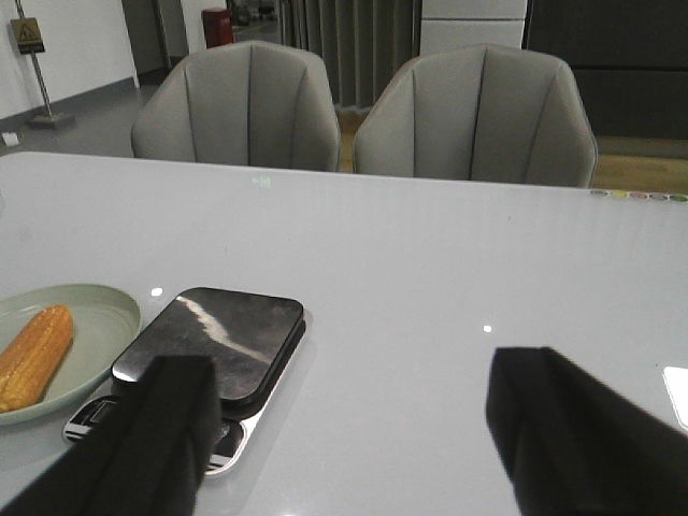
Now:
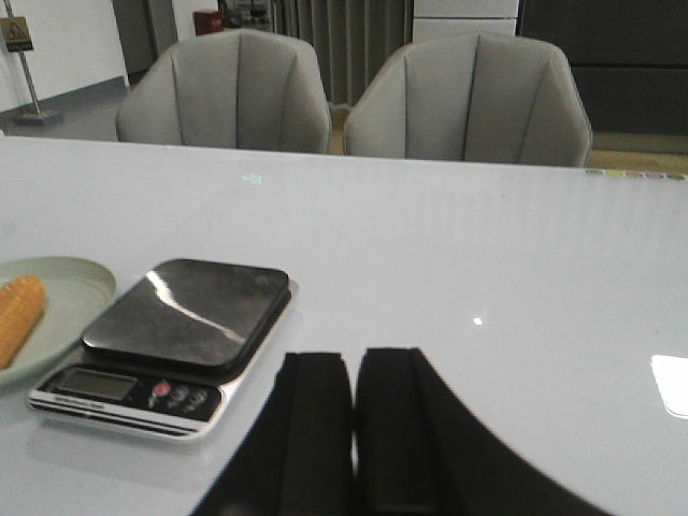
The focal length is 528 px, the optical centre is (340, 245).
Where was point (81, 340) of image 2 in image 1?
[110, 372]
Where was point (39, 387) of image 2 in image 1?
[73, 420]
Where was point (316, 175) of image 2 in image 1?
[327, 194]
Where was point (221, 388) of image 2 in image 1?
[243, 423]
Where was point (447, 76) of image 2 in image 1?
[455, 91]
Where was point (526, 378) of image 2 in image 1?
hidden
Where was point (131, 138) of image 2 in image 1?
[146, 150]
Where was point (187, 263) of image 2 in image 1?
[206, 292]
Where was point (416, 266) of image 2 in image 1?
[425, 291]
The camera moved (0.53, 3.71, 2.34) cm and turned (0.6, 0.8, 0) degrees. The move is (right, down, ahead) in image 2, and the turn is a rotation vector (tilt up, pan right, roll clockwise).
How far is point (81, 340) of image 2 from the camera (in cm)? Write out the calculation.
Match in image 1: (110, 372)
Lens distortion: small
Without the rotation = (110, 372) rotated by (-0.6, -0.8, 0) degrees = (101, 379)
Shift in y = 379 − 340 = 39 px
Pixels from centre = 379 − 245 = 134 px
Depth = (focal length × move down − pixels from centre × move ahead) ÷ shift = (528 × 3.71 − 134 × 2.34) ÷ 39 = (1958.88 − 313.56) ÷ 39 = 1645.32 ÷ 39 = 42.2 cm
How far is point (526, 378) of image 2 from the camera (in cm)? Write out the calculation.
Match in image 1: hidden, so can't triangulate
Depth by eye ≈ 43.2 cm
